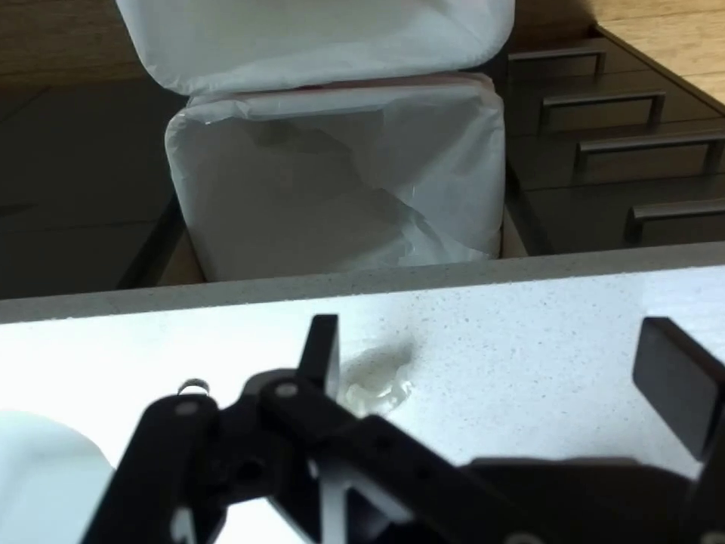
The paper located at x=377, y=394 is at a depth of 0.53 meters.
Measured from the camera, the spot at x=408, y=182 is 0.73 meters away.
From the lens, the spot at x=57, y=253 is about 0.60 meters away.
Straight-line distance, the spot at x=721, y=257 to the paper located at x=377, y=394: 0.32 meters.
